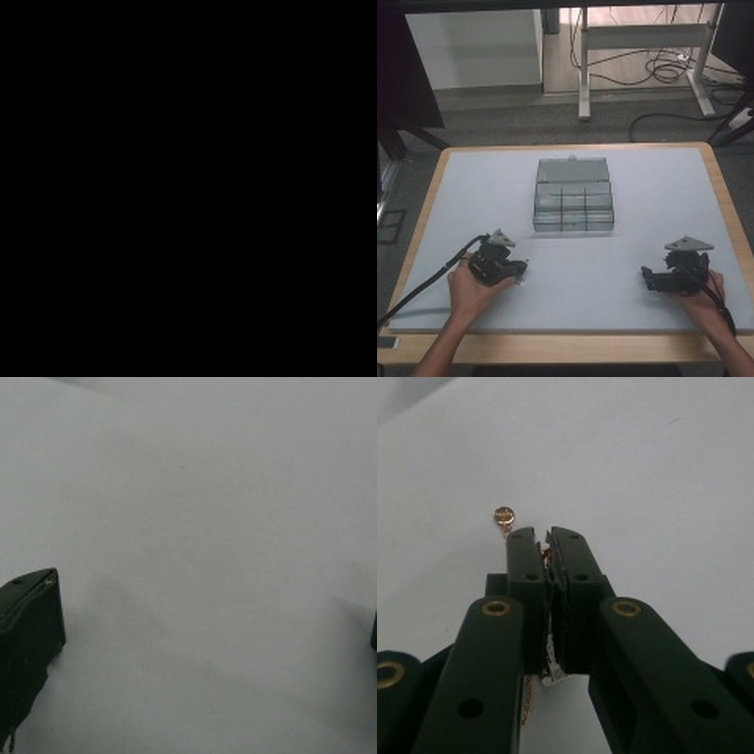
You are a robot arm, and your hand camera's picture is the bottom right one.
Of the point at (559, 706) and the point at (574, 589), the more distant from the viewpoint is the point at (559, 706).
Seen from the camera, the point at (669, 650) lies at a depth of 0.07 m.
From where the picture was taken, the point at (547, 508) is about 0.13 m away.
Relative to the camera, the point at (393, 604) sits at a depth of 0.10 m.
The point at (731, 536) is at a depth of 0.14 m.
From the lens, the point at (732, 668) is about 0.07 m away.
